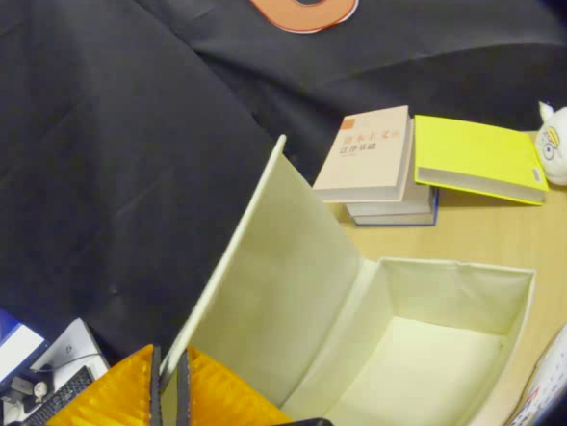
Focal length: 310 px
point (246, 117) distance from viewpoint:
1.005 metres.
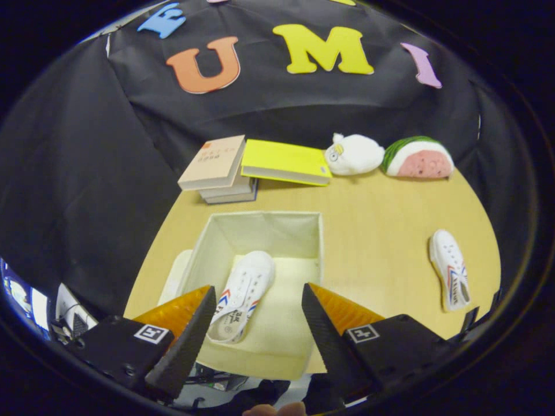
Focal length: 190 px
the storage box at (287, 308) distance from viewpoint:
0.305 metres.
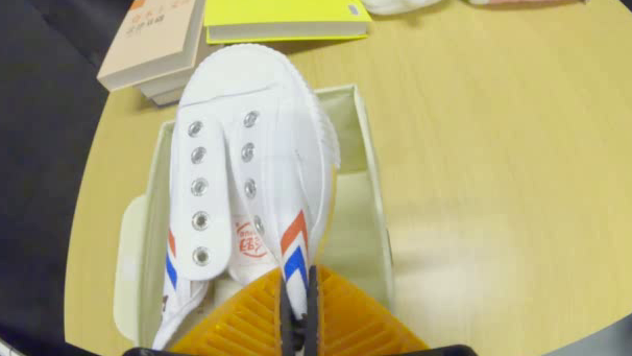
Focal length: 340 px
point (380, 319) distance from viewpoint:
0.101 metres.
